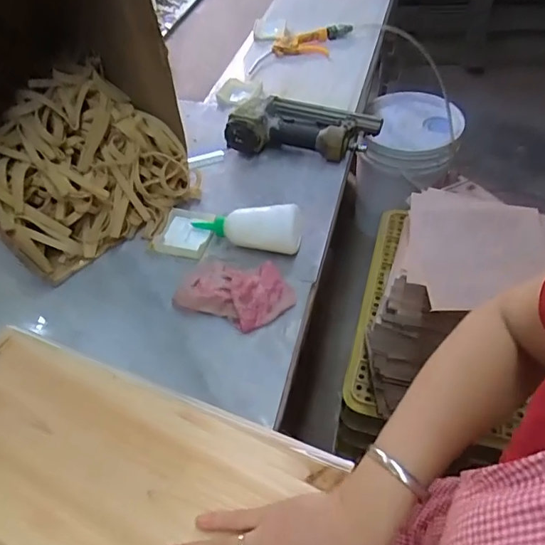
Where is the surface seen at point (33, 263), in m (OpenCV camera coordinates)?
(-0.312, -0.012, 0.612)

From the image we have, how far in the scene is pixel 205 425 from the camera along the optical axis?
1.569 feet

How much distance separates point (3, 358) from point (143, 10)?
43.5cm

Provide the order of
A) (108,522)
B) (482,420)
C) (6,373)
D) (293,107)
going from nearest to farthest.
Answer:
1. (482,420)
2. (108,522)
3. (6,373)
4. (293,107)

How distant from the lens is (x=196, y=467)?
0.448 m

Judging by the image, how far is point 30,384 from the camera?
52.0 cm

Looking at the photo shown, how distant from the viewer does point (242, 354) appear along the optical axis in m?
0.538

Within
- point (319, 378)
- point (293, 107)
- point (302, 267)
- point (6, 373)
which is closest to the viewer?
point (6, 373)

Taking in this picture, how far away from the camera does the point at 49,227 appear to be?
0.619 m

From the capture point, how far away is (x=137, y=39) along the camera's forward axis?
592 millimetres

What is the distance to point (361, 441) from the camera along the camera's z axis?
1.001 m

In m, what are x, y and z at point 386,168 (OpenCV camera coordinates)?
(0.331, -0.300, 1.359)

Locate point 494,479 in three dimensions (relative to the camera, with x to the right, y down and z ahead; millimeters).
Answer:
(111, 103, 233)

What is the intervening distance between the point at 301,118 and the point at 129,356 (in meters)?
0.496

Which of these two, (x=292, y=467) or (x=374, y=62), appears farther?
(x=374, y=62)

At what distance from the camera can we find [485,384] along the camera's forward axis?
1.225 ft

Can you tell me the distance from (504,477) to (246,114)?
0.653 m

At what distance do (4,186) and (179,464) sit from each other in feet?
1.293

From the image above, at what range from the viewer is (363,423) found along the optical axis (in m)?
0.931

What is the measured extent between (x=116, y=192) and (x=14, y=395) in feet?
0.930

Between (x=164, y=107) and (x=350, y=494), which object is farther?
(x=164, y=107)

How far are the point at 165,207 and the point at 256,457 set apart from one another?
404 mm
